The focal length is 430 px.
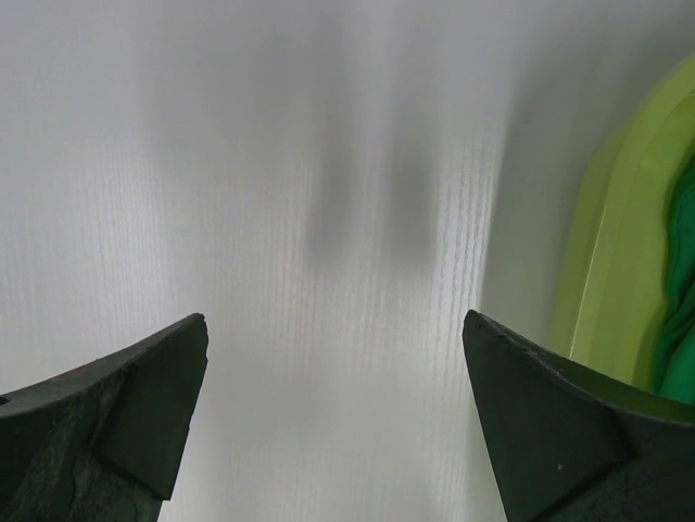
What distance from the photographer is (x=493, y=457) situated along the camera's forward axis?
121 mm

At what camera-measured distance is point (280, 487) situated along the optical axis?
0.28 m

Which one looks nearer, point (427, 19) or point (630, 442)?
point (630, 442)

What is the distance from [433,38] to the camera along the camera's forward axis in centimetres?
21.2

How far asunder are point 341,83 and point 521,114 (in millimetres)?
94

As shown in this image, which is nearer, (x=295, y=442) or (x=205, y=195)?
(x=205, y=195)

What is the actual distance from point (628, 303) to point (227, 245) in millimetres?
228

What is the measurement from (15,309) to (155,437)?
23.1 centimetres

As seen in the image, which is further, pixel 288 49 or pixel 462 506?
pixel 462 506

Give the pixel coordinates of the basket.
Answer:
(608,261)

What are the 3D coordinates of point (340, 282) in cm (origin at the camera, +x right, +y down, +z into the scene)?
(-0.4, 1.0, 24.6)

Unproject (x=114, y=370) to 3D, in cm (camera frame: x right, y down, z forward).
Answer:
(-5.0, 2.3, 9.1)

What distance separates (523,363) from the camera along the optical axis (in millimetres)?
101

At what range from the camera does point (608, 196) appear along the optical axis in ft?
0.62

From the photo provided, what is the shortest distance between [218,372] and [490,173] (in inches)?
7.85

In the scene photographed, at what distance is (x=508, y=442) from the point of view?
0.11 metres

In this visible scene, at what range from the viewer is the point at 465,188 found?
0.23 metres

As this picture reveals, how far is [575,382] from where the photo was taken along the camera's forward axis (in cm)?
8.7
